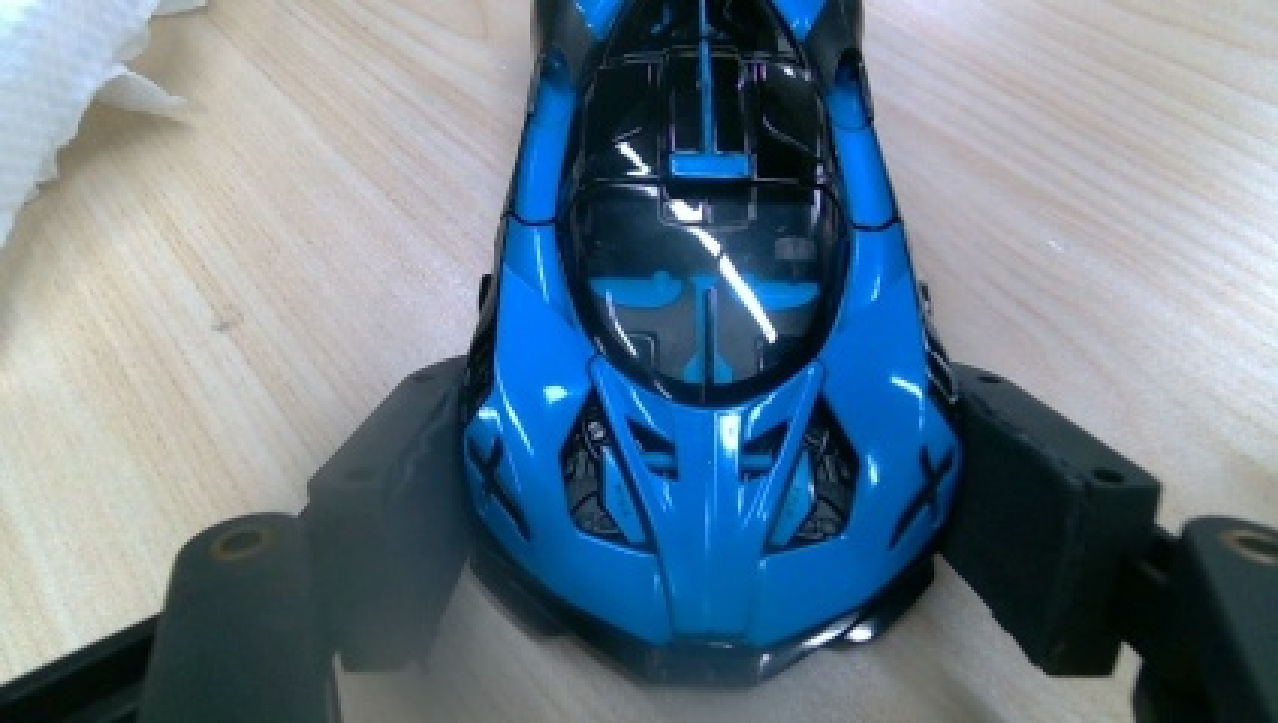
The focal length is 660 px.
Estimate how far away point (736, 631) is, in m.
0.078
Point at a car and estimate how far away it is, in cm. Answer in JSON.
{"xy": [712, 456], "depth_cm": 8.3}
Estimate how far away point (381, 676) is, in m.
0.092
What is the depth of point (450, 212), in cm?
13.6
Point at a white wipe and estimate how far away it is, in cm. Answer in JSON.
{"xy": [67, 37], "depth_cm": 13.8}
